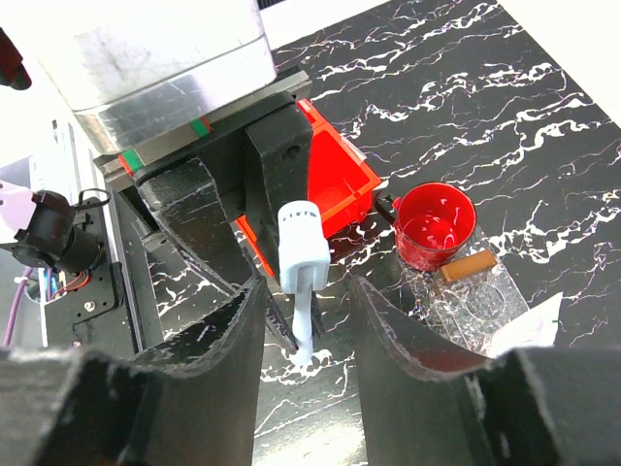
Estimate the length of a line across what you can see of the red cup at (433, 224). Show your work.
Physical size ≈ 9.0 cm
Endpoints: (409, 192), (454, 253)
Size in the image = √((454 - 409)² + (253 - 192)²) = 76 px
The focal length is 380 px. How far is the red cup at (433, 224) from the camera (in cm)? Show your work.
Depth = focal length · physical size / size in the image = 380 · 9.0 / 76 = 45.0 cm
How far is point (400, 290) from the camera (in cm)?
49.2
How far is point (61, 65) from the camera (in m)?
0.06
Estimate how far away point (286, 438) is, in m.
0.45
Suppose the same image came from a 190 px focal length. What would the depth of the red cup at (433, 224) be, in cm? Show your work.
Depth = focal length · physical size / size in the image = 190 · 9.0 / 76 = 22.5 cm
